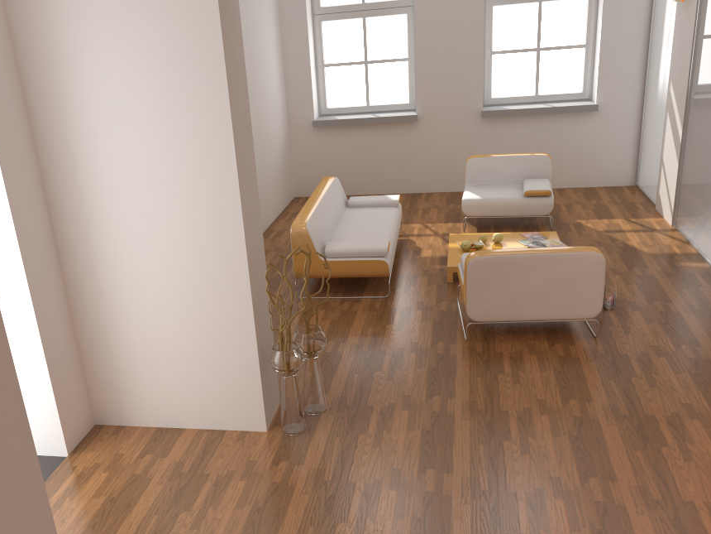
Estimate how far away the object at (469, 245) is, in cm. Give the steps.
Opposite edges: (458, 247), (484, 243)
True size ≈ 24.0 cm
Apparent size = √((484 - 458)² + (247 - 243)²) = 26 px
Focal length ≈ 730 px
Distance from the camera = focal length · true size / apparent size = 730 · 24.0 / 26 = 673.8 cm
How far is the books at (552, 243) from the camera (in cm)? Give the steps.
Opposite edges: (538, 241), (568, 247)
True size ≈ 27.4 cm
Apparent size = √((568 - 538)² + (247 - 241)²) = 31 px
Distance from the camera = focal length · true size / apparent size = 730 · 27.4 / 31 = 645.2 cm
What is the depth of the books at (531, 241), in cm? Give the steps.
Opposite edges: (518, 241), (543, 241)
True size ≈ 23.3 cm
Apparent size = 543 - 518 = 25 px
Distance from the camera = focal length · true size / apparent size = 730 · 23.3 / 25 = 680.4 cm
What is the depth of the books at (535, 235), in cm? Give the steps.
Opposite edges: (521, 235), (545, 236)
True size ≈ 22.8 cm
Apparent size = √((545 - 521)² + (236 - 235)²) = 24 px
Distance from the camera = focal length · true size / apparent size = 730 · 22.8 / 24 = 693.5 cm
